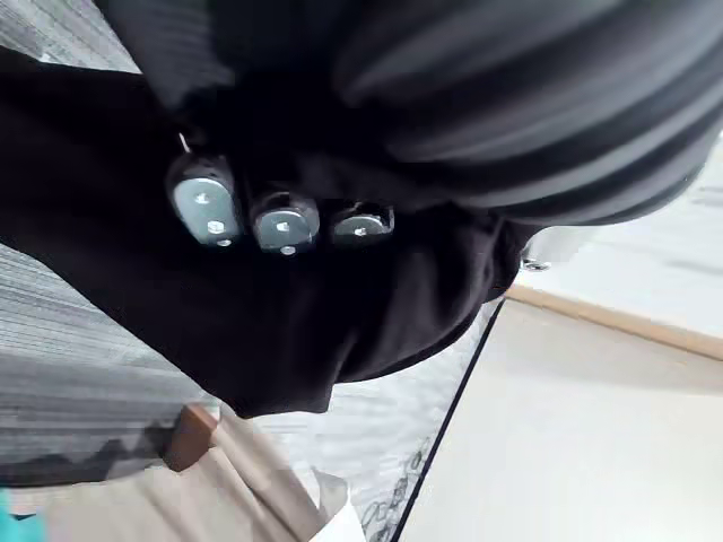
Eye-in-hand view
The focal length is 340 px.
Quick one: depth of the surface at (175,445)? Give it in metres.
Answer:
roughly 0.738m
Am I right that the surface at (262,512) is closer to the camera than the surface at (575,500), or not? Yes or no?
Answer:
yes
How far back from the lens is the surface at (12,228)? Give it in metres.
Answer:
roughly 0.092m
